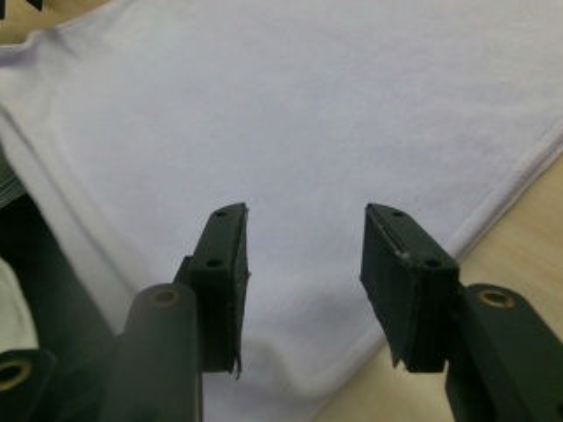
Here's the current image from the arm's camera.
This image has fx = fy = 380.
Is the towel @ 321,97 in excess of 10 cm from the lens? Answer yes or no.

yes

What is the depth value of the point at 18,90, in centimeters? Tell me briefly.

The camera depth at the point at 18,90 is 30.9 cm.

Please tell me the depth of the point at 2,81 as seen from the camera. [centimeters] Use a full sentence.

Measured from the camera, the point at 2,81 is 32.0 cm away.

